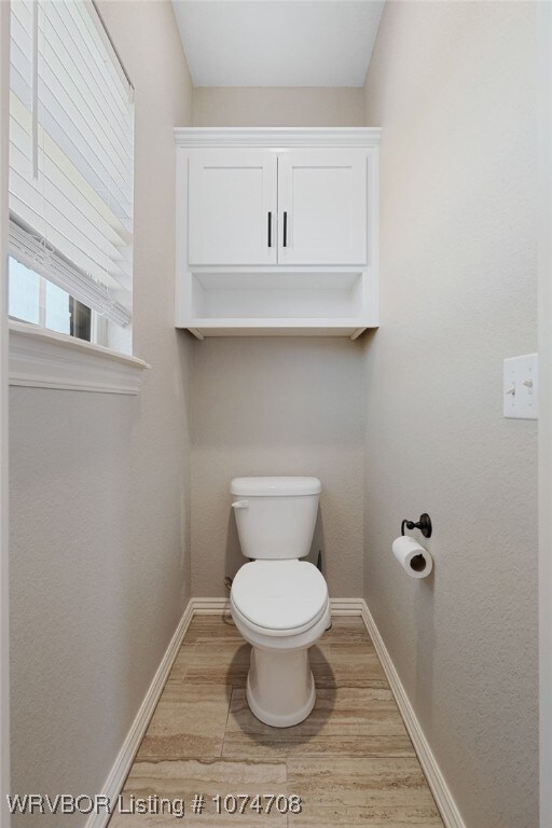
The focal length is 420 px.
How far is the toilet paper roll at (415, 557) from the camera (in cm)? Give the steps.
Edge pixels: (395, 539), (429, 575)
True size ≈ 14.6 cm
Apparent size = √((429 - 395)² + (575 - 539)²) = 50 px
Distance = focal length · true size / apparent size = 420 · 14.6 / 50 = 122.6 cm
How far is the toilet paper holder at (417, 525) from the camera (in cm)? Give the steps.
Edge pixels: (400, 526), (432, 526)
True size ≈ 9.5 cm
Apparent size = 432 - 400 = 32 px
Distance = focal length · true size / apparent size = 420 · 9.5 / 32 = 124.7 cm
